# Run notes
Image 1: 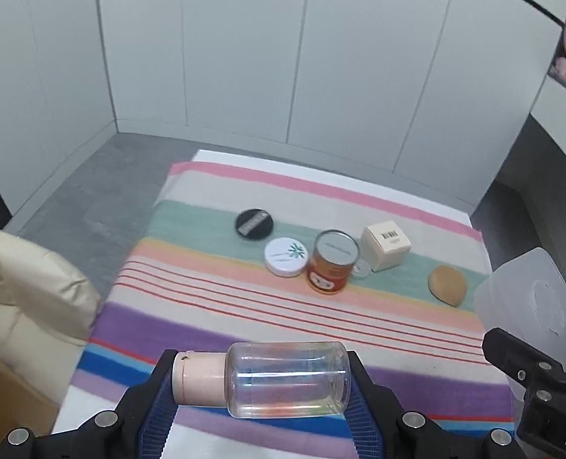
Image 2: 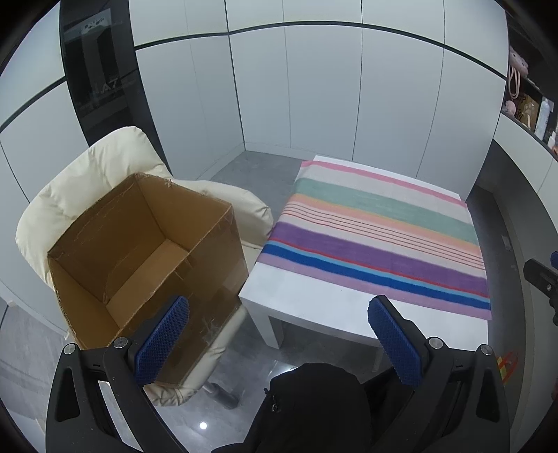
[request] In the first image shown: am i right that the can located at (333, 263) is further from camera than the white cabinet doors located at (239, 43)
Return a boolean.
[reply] False
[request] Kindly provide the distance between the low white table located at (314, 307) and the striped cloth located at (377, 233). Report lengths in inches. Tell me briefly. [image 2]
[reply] ~9.0 in
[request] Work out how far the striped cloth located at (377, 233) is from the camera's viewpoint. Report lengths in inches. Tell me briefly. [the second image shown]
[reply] I'd say 17.9 in.
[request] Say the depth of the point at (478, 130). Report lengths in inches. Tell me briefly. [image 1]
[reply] 41.2 in.
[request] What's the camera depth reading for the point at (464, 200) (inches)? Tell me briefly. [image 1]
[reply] It's 50.5 in away.
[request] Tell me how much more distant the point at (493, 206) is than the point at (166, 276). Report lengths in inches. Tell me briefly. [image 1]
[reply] Close to 42.8 in.
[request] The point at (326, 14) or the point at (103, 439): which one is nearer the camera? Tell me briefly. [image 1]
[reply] The point at (103, 439) is nearer.
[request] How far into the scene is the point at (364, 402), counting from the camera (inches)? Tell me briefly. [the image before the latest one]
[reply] It's 3.1 in away.
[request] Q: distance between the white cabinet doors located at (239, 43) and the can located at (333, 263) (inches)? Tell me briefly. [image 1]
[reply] Approximately 42.1 in.
